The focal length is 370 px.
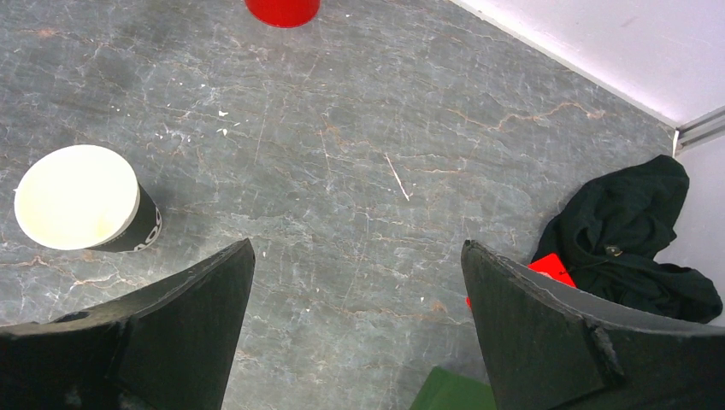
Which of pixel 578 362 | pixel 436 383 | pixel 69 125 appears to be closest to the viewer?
pixel 578 362

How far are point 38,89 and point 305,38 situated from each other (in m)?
0.324

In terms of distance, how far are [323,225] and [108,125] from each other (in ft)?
0.907

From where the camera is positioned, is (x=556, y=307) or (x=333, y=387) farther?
(x=333, y=387)

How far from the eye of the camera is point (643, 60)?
54.6 cm

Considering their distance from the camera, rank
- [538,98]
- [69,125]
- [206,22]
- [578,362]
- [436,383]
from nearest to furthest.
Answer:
[578,362]
[436,383]
[69,125]
[206,22]
[538,98]

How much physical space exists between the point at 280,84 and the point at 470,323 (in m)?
0.381

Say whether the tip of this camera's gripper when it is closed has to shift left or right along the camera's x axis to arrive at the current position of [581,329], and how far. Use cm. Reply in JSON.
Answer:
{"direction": "right", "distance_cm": 4.3}

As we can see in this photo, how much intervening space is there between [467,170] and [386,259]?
167 mm

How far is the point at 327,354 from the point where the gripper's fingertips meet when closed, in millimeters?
292

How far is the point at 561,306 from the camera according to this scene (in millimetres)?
80

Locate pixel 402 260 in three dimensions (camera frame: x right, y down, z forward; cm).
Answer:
(5.0, 6.5, 44.4)

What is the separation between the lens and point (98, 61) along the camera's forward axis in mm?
446

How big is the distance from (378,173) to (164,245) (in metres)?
0.260

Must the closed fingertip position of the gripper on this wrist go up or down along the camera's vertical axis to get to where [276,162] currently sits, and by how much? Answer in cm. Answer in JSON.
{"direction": "up", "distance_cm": 7.0}

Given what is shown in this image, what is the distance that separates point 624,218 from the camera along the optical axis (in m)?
0.448

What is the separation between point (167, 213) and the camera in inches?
16.22

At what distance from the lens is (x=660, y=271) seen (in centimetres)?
43.5

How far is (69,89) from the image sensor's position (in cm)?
43.0

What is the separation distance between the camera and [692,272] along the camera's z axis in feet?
1.399

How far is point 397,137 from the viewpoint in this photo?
48.9cm

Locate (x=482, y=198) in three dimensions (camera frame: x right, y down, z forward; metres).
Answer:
(0.161, -0.010, 0.487)

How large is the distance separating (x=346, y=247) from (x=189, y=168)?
8.08 inches

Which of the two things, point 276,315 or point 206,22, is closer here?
point 276,315

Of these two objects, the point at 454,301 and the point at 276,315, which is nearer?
the point at 276,315

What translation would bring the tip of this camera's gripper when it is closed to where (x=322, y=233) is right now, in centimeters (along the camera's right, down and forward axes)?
(-4.3, 1.6, 28.7)

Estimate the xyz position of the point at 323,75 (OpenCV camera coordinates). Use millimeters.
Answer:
(-50, -176, 496)
